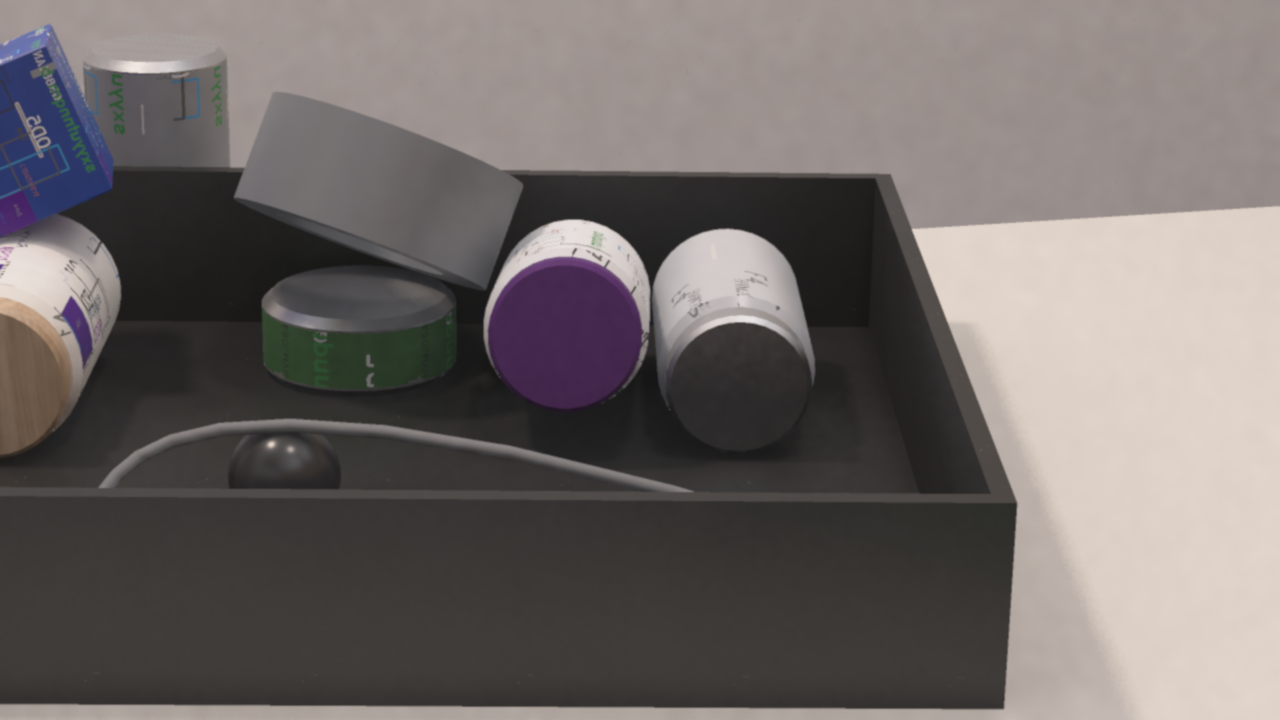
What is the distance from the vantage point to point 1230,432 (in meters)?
1.216

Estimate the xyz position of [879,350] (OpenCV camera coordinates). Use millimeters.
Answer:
(108, -4, 1286)

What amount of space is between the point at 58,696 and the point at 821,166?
0.970 metres

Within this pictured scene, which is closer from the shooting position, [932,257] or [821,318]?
[821,318]

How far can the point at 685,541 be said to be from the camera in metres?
0.940

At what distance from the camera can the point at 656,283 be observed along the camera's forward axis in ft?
4.106

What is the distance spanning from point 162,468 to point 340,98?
62.9 cm

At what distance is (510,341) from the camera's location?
1143 millimetres

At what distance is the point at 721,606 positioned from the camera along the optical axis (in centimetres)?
94.8

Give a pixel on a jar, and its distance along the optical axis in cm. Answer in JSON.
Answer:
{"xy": [731, 341], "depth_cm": 115.0}

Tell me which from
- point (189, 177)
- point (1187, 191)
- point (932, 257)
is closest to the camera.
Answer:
point (189, 177)

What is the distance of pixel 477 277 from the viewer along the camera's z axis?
3.981ft

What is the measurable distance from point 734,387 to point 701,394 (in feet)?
0.045

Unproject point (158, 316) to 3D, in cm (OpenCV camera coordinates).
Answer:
(-22.3, -2.0, 132.2)

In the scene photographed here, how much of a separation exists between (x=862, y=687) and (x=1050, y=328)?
0.421 m

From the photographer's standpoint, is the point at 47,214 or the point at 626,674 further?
the point at 47,214

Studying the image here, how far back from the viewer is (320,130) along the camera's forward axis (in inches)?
46.60

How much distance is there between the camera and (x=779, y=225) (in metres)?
1.314
